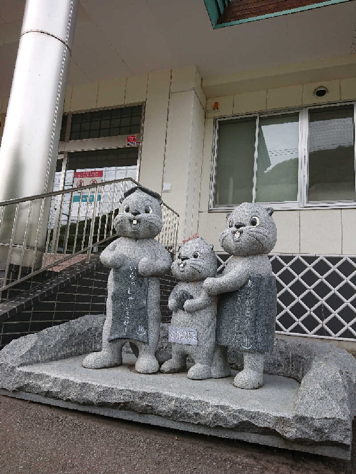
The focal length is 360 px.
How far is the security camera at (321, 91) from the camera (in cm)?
652.7
